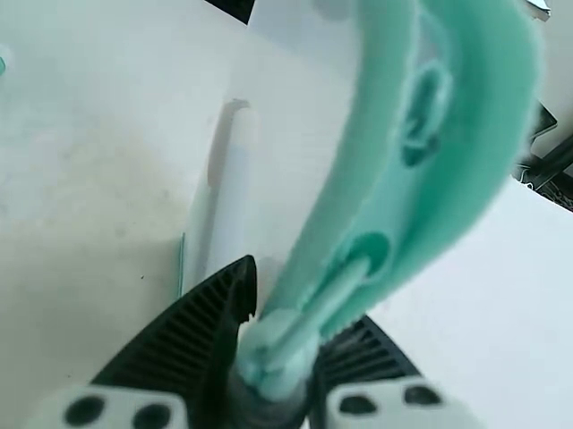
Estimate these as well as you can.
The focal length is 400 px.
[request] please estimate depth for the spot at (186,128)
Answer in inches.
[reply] roughly 11.6in
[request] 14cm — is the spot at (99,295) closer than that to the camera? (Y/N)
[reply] N
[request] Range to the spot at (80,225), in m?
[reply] roughly 0.228m
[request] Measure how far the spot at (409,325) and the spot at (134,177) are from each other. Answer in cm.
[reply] roughly 20.3cm
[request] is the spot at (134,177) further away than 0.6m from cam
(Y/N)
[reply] N
